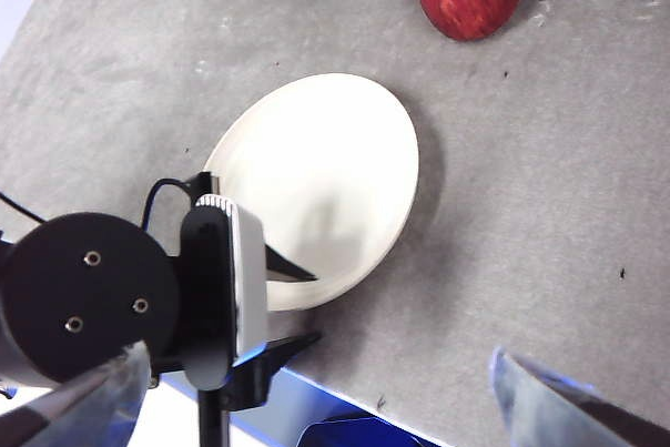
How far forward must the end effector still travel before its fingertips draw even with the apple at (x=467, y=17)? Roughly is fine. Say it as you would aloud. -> Twenty-six centimetres
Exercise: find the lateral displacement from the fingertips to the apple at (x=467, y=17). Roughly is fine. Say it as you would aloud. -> Ten centimetres right
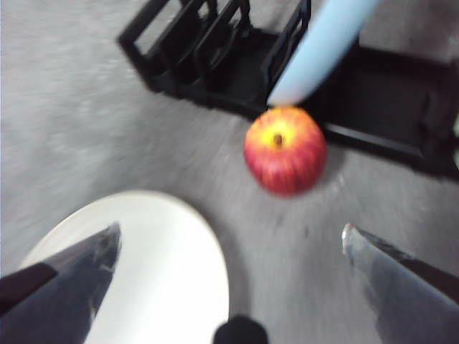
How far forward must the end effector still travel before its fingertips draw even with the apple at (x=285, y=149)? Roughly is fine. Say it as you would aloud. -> Twelve centimetres
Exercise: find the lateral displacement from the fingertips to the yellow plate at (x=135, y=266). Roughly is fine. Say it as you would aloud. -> Nine centimetres left
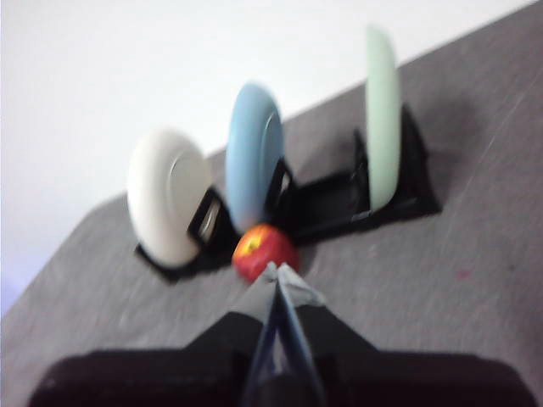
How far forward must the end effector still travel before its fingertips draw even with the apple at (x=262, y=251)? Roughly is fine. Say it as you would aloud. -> Twenty-five centimetres
